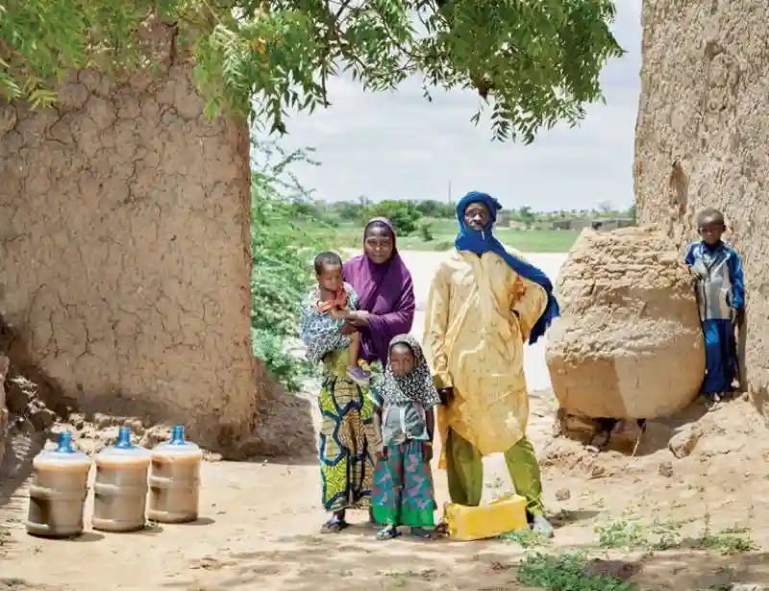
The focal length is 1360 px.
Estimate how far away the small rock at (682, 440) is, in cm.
800.8
